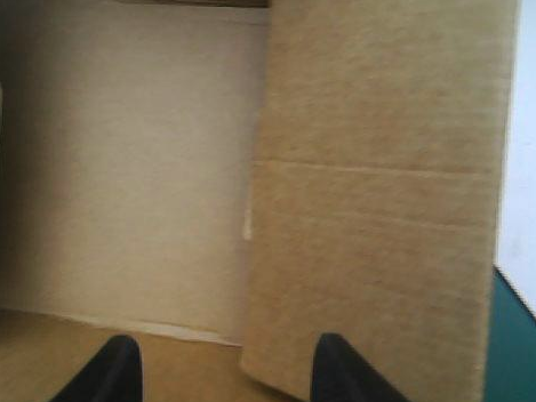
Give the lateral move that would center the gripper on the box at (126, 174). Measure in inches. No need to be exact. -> left: 2 in
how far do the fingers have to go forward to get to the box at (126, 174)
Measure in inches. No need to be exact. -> 8 in
